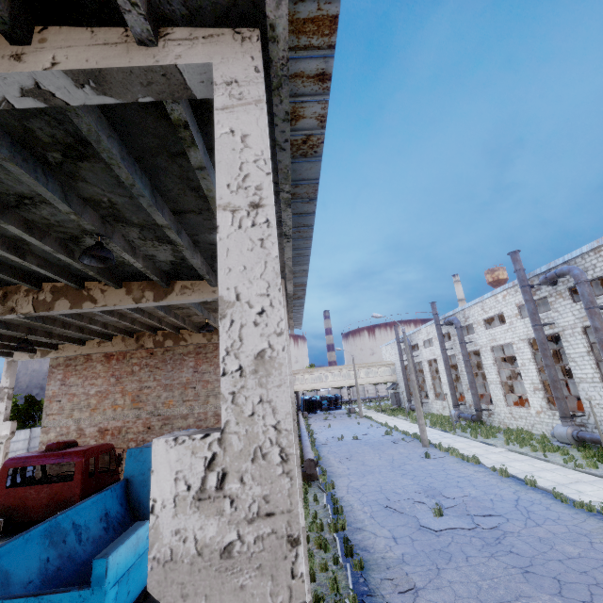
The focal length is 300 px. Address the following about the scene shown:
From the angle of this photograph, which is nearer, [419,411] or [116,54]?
[116,54]

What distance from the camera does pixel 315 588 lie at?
7.89 m

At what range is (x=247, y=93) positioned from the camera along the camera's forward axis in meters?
2.31

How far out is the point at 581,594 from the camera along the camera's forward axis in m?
6.77

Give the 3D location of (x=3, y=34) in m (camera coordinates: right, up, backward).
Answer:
(-2.29, 2.05, -2.31)

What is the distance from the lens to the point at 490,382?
90.1ft

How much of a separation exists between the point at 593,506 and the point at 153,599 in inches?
537

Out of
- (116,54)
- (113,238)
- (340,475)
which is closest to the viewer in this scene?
(116,54)

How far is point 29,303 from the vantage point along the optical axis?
7.92 meters

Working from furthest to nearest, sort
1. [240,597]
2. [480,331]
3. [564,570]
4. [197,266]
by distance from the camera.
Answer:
[480,331] → [564,570] → [197,266] → [240,597]

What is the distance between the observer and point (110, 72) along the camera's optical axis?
7.82 ft

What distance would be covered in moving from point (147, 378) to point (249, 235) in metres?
15.4

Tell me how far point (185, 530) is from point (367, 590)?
8945 mm

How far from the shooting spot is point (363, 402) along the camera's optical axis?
70188mm

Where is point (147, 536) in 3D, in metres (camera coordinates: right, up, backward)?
(-2.41, -3.68, -4.71)

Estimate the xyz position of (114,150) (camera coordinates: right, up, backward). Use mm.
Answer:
(-2175, 1758, -3506)

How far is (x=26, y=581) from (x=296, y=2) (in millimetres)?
9271

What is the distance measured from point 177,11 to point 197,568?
3805 mm

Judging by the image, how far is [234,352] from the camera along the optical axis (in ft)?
5.80

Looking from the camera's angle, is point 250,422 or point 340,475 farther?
point 340,475

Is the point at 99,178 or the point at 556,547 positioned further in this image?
the point at 556,547

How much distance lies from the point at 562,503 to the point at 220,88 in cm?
1639

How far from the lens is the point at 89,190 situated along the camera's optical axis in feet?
15.0
